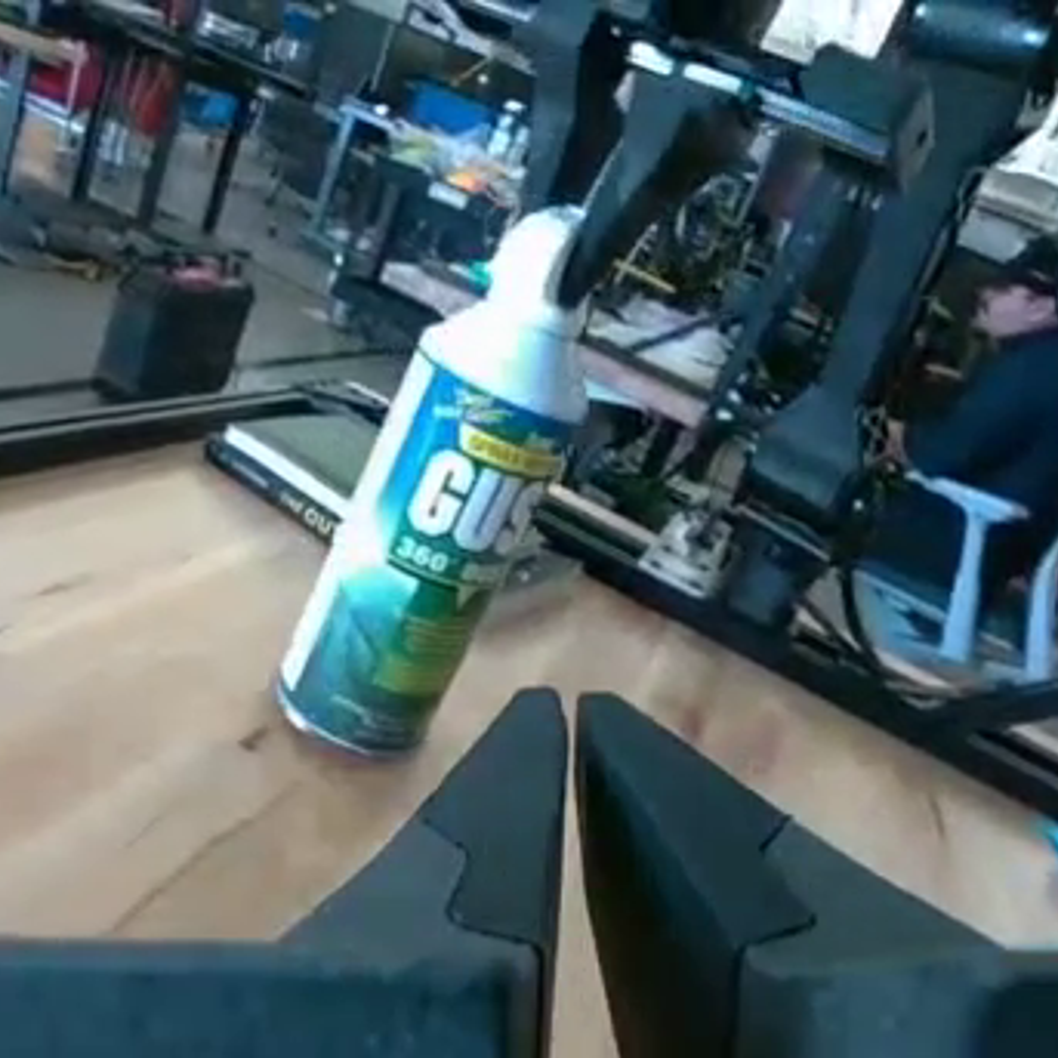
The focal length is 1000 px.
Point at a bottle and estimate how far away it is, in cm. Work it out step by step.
Location: (485, 411)
Edges: (340, 746), (574, 212)
Size in pixels = √((574 - 340)² + (746 - 212)²) = 583 px
True size ≈ 21.4 cm
Distance from the camera = focal length · true size / size in pixels = 1000 · 21.4 / 583 = 36.7 cm
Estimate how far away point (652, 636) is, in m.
0.66
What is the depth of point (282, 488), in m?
0.61
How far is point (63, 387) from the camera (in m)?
2.93
